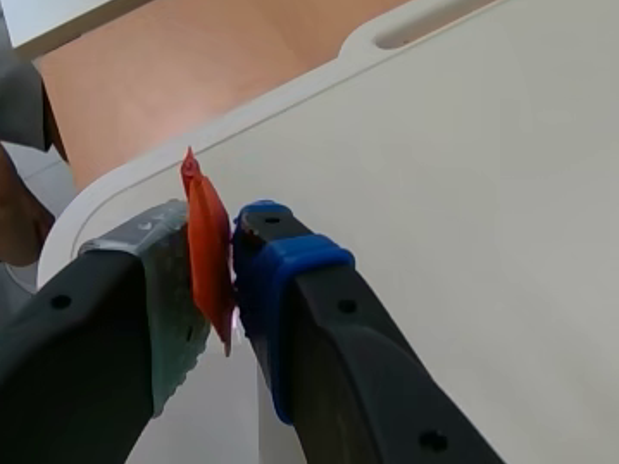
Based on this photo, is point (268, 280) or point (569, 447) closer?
point (268, 280)

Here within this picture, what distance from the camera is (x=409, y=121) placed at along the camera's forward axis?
33.6 cm

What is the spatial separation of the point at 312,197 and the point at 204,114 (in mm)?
379

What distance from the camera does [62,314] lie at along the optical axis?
85mm

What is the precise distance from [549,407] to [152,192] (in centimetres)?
21.2

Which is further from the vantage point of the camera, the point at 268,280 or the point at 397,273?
the point at 397,273

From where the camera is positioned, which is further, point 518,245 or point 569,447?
point 518,245

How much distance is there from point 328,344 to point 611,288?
8.81 inches

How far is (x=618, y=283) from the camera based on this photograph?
0.27 metres

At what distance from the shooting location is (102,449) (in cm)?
9.1

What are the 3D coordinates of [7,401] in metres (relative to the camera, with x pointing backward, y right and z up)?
(-0.071, -0.032, -0.018)

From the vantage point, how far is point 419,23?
38.5 cm

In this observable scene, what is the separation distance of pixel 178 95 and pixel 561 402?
53.8 cm

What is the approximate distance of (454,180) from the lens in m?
0.31

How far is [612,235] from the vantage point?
0.930ft

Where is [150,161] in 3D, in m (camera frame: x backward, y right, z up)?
(-0.358, -0.085, 0.038)

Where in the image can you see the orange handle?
(204,242)

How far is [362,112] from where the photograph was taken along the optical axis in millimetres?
345
